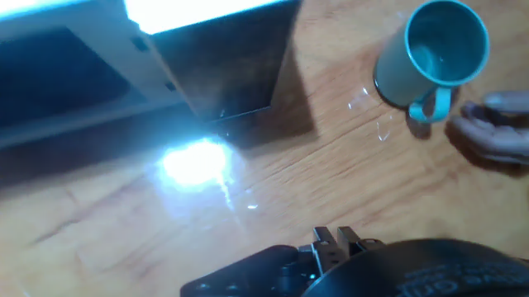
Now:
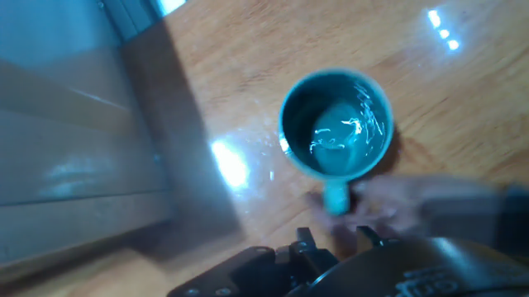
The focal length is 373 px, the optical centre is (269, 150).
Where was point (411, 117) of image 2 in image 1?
hidden
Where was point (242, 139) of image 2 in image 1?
[324, 57]
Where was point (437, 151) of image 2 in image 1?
[479, 87]
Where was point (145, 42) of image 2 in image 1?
out of view
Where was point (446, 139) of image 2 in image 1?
[486, 79]
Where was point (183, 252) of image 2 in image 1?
[265, 144]
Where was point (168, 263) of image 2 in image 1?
[251, 152]
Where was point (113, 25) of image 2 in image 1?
out of view
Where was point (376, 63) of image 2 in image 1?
hidden
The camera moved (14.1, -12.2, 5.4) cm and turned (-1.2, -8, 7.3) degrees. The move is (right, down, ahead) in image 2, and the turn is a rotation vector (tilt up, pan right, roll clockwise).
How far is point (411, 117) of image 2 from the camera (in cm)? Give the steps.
Same point in image 1: hidden, so can't triangulate
Depth by eye ~ 36.8 cm
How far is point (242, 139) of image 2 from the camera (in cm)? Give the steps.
Same point in image 1: (324, 57)
Lens distortion: small
Without the rotation = (324, 57) rotated by (1.2, 8, -7.3) degrees = (366, 36)
Parallax in x = 366 - 242 = 124 px
Pixels from centre = 366 - 269 = 97 px
Depth = (focal length * move right - pixels from centre * move ahead) / parallax = (373 * 14.1 - 97 * 5.4) / 124 = (5259.3 - 523.8) / 124 = 4735.5 / 124 = 38.2 cm
